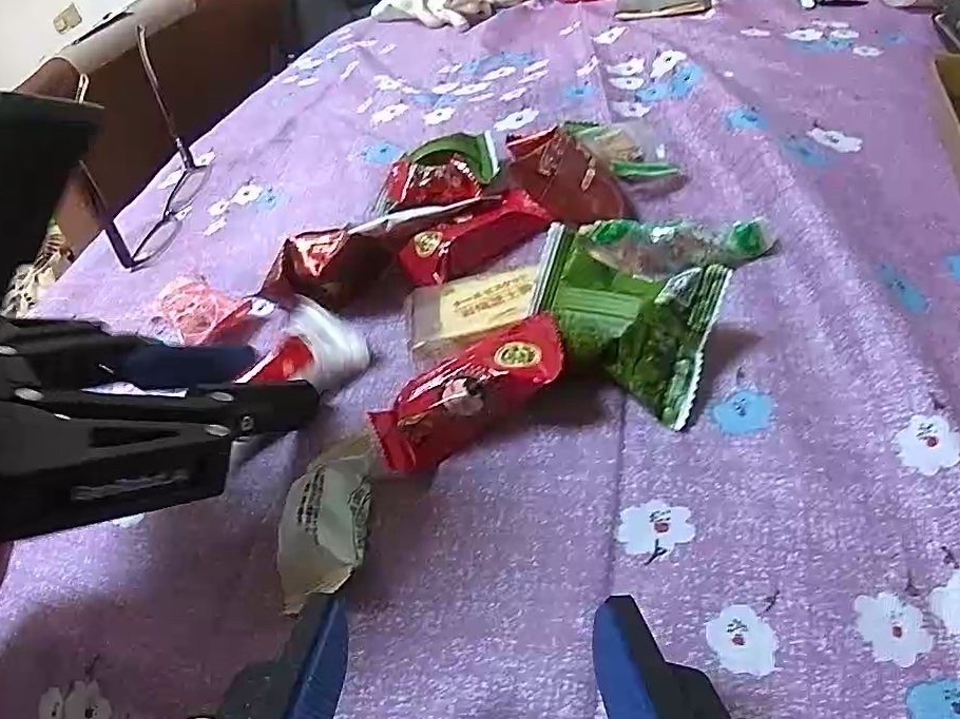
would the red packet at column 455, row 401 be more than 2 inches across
no
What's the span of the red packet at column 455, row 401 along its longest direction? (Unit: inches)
2.6
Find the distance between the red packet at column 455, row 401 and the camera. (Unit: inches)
7.7
